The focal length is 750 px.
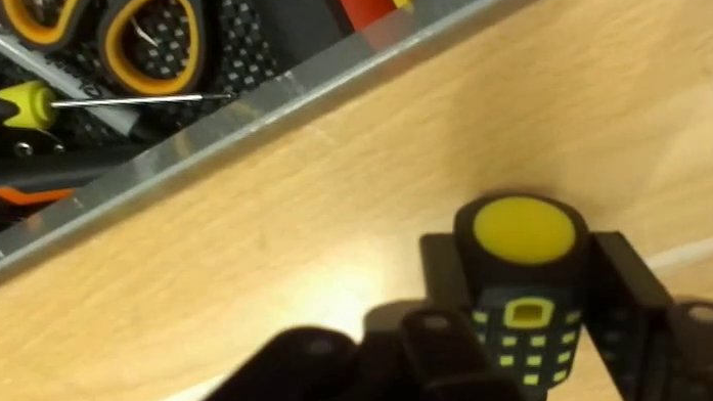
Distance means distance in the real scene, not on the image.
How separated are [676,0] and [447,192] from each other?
0.222 feet

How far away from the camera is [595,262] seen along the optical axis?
0.511 feet

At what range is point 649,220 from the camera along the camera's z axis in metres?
0.186

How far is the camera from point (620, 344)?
0.139 metres

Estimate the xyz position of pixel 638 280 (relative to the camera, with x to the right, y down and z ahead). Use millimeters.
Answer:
(54, 15, 139)

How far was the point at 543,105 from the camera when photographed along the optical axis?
6.95 inches

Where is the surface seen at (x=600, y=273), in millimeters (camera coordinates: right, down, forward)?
(51, 15, 152)

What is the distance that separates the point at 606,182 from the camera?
183 mm

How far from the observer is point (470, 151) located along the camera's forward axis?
7.22 inches

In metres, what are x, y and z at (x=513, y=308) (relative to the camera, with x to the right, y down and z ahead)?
(0.032, 0.022, 0.150)

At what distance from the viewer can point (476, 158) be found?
0.184 meters

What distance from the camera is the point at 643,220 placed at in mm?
186

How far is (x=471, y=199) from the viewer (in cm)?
18.8

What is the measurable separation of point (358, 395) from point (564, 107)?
0.096m
